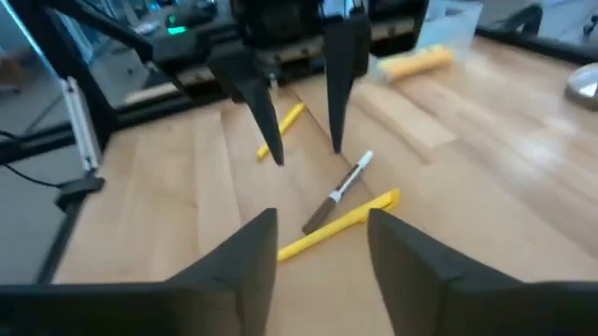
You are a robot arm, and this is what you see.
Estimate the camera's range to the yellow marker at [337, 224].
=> 28.8 cm.
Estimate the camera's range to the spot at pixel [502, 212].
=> 27.1 cm.
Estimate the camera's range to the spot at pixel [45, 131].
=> 54.9 cm.
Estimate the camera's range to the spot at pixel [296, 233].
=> 29.4 cm.
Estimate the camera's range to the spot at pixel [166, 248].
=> 30.7 cm.
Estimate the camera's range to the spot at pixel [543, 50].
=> 48.4 cm.
